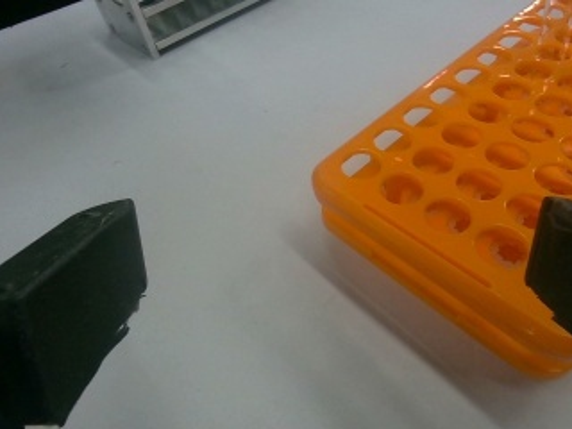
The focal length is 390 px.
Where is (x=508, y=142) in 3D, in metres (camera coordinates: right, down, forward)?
(0.100, -0.033, 0.168)

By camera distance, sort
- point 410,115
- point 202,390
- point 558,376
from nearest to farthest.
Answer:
point 558,376 → point 202,390 → point 410,115

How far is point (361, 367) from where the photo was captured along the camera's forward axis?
0.542 feet

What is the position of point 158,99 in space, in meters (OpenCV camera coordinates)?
(-0.105, -0.095, 0.326)

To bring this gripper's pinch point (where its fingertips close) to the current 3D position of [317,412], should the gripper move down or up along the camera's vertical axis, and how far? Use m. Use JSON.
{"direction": "down", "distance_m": 0.074}

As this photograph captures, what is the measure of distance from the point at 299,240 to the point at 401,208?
0.072 metres

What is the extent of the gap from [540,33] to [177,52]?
0.299m

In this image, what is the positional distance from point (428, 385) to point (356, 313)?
4.2 centimetres

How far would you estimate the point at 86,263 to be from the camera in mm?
70

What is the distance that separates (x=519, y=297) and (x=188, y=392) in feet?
0.450

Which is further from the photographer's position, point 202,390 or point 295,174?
point 295,174

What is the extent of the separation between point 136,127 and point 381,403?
257mm

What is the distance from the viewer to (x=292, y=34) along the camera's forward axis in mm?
365

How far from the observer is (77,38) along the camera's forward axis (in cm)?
42.6

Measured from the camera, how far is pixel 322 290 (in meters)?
0.191

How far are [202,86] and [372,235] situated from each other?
23.0cm

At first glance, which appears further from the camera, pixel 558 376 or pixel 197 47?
pixel 197 47

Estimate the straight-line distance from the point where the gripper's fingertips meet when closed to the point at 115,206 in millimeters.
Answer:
59

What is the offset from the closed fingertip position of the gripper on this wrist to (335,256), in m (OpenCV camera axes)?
(0.011, 0.016, 0.091)

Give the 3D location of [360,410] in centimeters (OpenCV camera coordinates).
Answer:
(3.0, 7.9, 15.5)

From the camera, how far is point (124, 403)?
17.2cm

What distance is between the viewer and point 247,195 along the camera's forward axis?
241 millimetres

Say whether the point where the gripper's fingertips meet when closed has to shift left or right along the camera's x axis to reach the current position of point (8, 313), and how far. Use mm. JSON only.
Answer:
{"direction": "left", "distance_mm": 54}

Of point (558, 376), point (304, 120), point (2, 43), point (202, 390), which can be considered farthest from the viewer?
point (2, 43)

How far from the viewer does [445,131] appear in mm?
180

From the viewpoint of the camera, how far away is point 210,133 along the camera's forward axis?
0.287m

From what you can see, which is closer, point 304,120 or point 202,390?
point 202,390
